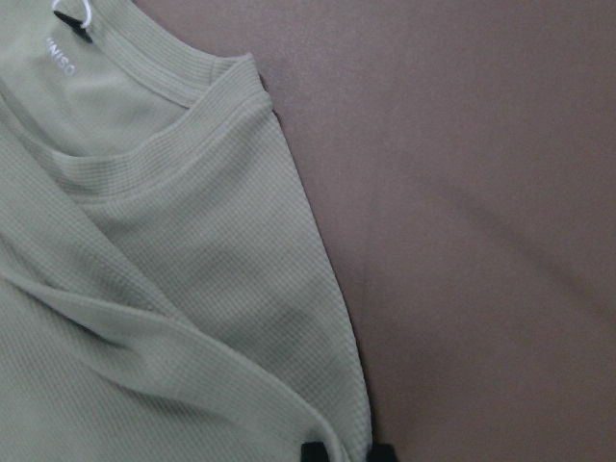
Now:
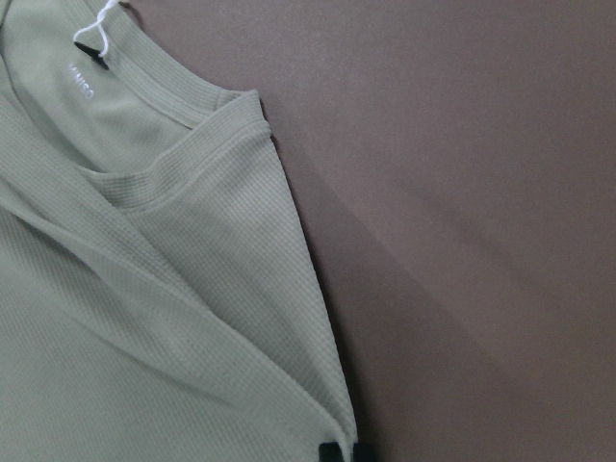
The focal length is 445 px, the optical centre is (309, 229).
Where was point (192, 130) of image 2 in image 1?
[187, 110]
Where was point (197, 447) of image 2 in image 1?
out of view
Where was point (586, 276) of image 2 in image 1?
out of view
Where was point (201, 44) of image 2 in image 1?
[196, 13]
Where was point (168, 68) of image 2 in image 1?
[159, 40]
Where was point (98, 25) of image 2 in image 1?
out of view
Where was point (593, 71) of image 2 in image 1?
out of view
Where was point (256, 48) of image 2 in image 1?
[258, 16]
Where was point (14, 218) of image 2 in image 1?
out of view
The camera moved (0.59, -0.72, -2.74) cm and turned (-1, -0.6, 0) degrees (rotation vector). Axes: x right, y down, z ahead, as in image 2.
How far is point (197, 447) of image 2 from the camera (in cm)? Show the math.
Match in image 1: out of view, so can't triangulate
Depth by eye ≈ 19.0 cm
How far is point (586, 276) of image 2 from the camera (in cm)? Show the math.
Match in image 1: out of view, so can't triangulate
Depth by eye ≈ 17.7 cm
